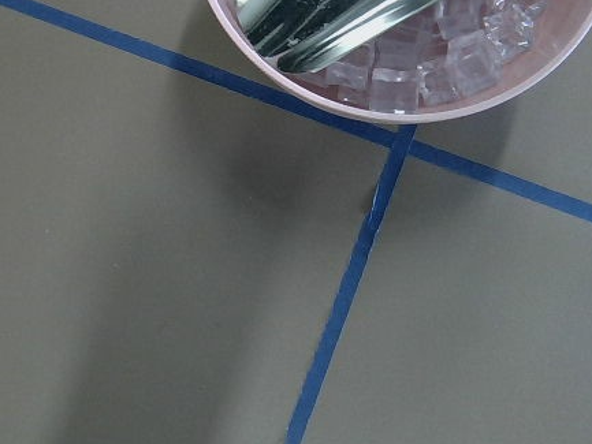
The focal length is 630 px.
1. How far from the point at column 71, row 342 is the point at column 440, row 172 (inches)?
9.4 inches
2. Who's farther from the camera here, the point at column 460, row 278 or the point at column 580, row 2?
the point at column 460, row 278
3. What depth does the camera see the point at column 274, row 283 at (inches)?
14.7 inches
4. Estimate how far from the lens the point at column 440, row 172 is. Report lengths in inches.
14.9 inches
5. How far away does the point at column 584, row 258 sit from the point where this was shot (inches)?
14.9 inches
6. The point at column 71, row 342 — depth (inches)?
14.5 inches
